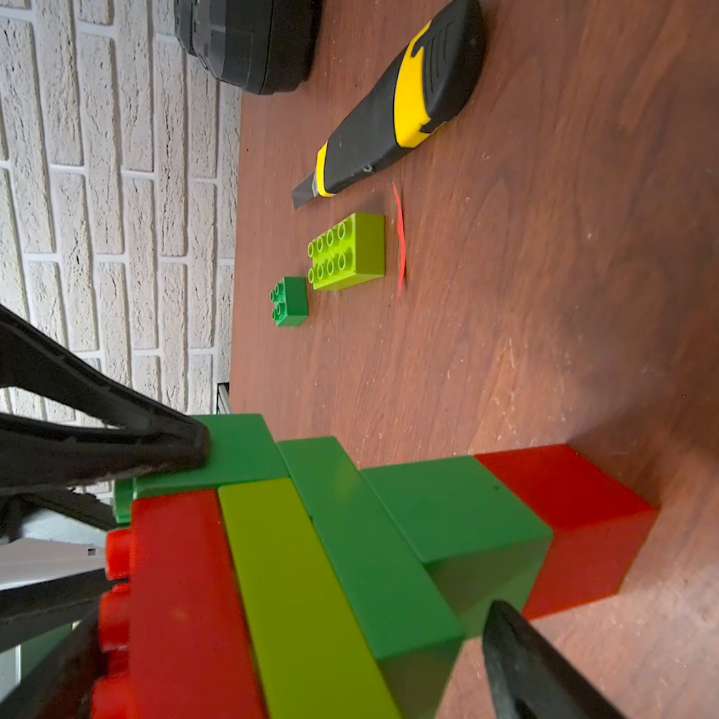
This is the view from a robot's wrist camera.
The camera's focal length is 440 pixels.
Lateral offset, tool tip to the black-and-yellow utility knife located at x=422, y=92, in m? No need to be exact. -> right by 0.05 m
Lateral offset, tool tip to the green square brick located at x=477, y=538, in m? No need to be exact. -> right by 0.04 m
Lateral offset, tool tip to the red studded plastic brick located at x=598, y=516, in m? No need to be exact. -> right by 0.07 m
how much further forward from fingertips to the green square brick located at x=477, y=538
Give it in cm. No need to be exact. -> 1 cm
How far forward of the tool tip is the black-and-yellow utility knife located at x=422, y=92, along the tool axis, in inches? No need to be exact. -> 6 in
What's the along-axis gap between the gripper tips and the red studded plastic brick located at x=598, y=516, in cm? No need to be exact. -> 2 cm
